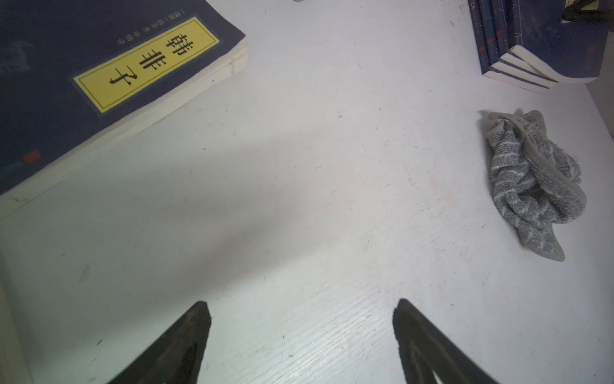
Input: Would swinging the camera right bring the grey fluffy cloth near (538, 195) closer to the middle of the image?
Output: yes
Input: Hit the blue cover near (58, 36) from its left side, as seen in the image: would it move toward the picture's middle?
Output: yes
